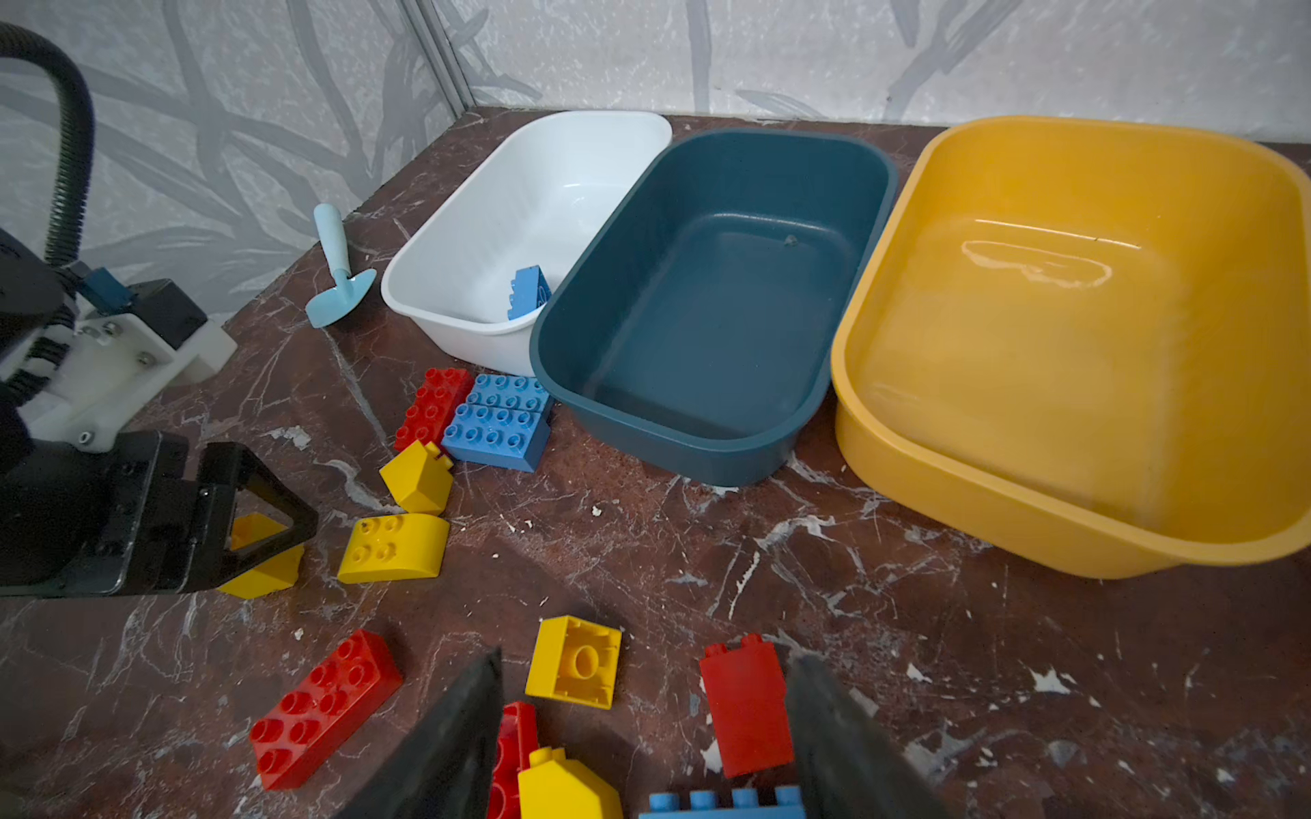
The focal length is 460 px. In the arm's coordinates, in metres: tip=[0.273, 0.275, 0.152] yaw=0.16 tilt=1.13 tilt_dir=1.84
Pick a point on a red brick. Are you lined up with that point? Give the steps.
Red brick: at (745, 708)
Going straight down, the gripper lands at: (707, 734)
Offset right in the picture ≈ 0.019 m
Offset up in the picture ≈ 0.005 m
Picture right, in the arm's axes = (cos(yaw), sin(yaw)) = (cos(0.16), sin(0.16)) = (0.987, 0.159)
Picture up, in the arm's axes = (-sin(yaw), cos(yaw)) = (-0.159, 0.987)
Move = offset right × picture right + offset up × picture up = 0.019 × (0.987, 0.159) + 0.005 × (-0.159, 0.987) = (0.018, 0.008) m
Target = tip + move = (0.273, 0.275) + (0.018, 0.008) = (0.291, 0.283) m
Length of the move = √(0.018² + 0.008²) = 0.01970 m
Lined up (within 0.02 m)? 0.01970 < 0.02, so yes
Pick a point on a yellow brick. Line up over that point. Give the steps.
Yellow brick: at (574, 663)
Going straight down, the gripper lands at: (707, 734)
Offset right in the picture ≈ -0.056 m
Offset up in the picture ≈ 0.025 m
Picture right, in the arm's axes = (cos(yaw), sin(yaw)) = (cos(0.16), sin(0.16)) = (0.987, 0.159)
Picture up, in the arm's axes = (-sin(yaw), cos(yaw)) = (-0.159, 0.987)
Move = offset right × picture right + offset up × picture up = -0.056 × (0.987, 0.159) + 0.025 × (-0.159, 0.987) = (-0.059, 0.016) m
Target = tip + move = (0.273, 0.275) + (-0.059, 0.016) = (0.214, 0.291) m
Length of the move = √((-0.059)² + 0.016²) = 0.061 m
Lined up before moving (within 0.02 m)? 0.061 ≥ 0.02, so no
